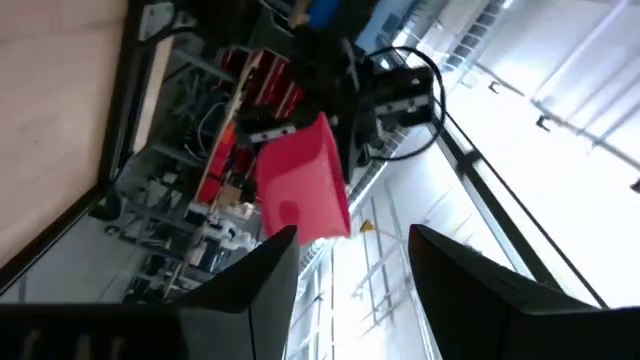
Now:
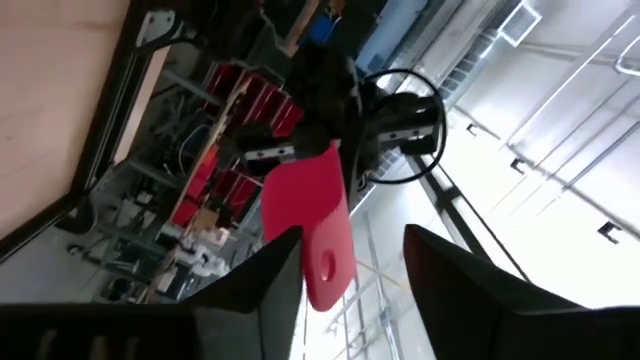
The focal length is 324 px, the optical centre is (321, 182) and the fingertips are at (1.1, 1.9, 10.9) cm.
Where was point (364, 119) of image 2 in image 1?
[359, 95]
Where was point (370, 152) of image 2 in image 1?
[368, 125]
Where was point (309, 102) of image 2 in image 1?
[308, 82]
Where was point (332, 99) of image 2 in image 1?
[330, 78]
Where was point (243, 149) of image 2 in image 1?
[247, 132]
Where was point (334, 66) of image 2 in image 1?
[330, 48]
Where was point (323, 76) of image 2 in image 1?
[320, 58]
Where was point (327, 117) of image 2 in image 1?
[327, 94]
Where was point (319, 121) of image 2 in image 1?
[318, 99]
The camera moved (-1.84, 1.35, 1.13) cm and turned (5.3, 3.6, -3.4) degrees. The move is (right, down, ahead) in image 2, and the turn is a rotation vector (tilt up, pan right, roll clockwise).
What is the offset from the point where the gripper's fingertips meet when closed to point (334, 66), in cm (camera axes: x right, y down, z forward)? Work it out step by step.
Same point in image 1: (330, 48)
Lens distortion: small
Without the rotation = (330, 48) rotated by (-5.3, -3.6, 3.4) degrees = (316, 82)
Parallax in x = 316 - 334 = -18 px
Pixels from centre = 316 - 321 = -5 px
Depth = (focal length * move right - pixels from centre * move ahead) / parallax = (324 * (-1.84) - (-5) * 1.13) / (-18) = (-596.16 - (-5.65)) / (-18) = -590.51 / (-18) = 32.8 cm
Right of the camera = (x - centre x) * depth / focal length = (334 - 321) * 32.8 / 324 = 1.3 cm
Down from the camera = (y - centre y) * depth / focal length = (66 - 182) * 32.8 / 324 = -11.7 cm
Offset = (right, down, depth) - fingertips = (1.3, -11.7, 32.8) - (1.1, 1.9, 10.9) = (0.2, -13.6, 21.9) cm
Between the fingers? no
